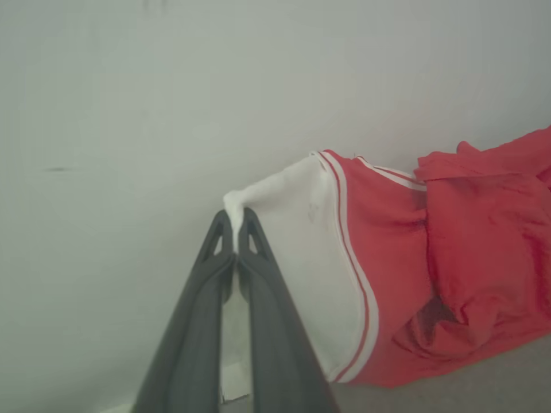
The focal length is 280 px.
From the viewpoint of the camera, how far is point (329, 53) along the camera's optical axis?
0.745 feet

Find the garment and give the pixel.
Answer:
(453,258)

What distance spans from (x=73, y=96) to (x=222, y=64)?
0.112 meters

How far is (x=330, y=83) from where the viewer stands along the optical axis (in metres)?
0.243

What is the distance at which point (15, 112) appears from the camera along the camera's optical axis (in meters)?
0.171

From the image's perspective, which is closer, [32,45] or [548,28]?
[32,45]

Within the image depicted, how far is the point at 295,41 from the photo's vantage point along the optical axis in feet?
0.707

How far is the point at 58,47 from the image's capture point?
172 mm

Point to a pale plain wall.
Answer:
(109, 115)

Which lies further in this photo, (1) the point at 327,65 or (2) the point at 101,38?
(1) the point at 327,65

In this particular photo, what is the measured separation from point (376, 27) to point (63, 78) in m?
0.242

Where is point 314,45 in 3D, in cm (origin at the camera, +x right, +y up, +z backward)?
(3.1, 12.8, -22.1)

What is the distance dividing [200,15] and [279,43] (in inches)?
2.45

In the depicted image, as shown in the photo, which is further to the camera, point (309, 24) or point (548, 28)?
point (548, 28)

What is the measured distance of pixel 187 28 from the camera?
190mm

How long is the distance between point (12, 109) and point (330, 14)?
0.798ft

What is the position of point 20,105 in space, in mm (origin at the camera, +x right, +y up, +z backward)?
(-178, 71, -171)

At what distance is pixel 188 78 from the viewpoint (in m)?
0.205

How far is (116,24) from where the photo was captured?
176 mm
